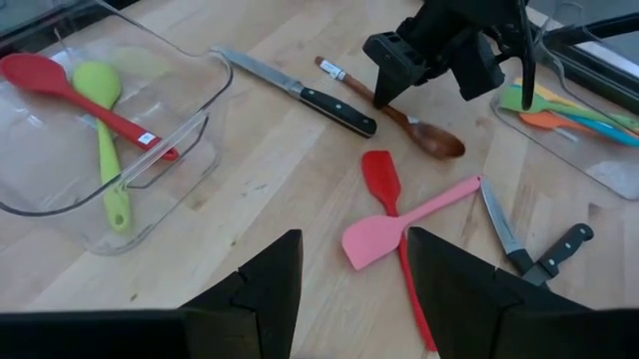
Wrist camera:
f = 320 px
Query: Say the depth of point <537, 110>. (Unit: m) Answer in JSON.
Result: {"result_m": 0.456}
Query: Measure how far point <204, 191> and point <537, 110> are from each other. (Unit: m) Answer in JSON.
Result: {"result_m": 0.459}
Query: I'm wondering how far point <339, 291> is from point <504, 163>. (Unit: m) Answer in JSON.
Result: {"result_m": 0.278}
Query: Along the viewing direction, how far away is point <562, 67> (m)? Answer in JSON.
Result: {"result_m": 0.538}
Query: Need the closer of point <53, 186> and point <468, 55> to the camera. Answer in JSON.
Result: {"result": "point <53, 186>"}
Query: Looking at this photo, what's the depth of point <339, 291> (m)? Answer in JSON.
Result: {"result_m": 0.284}
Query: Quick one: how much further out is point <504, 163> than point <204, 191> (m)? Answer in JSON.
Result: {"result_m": 0.105}
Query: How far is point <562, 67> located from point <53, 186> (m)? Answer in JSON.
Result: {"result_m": 0.716}
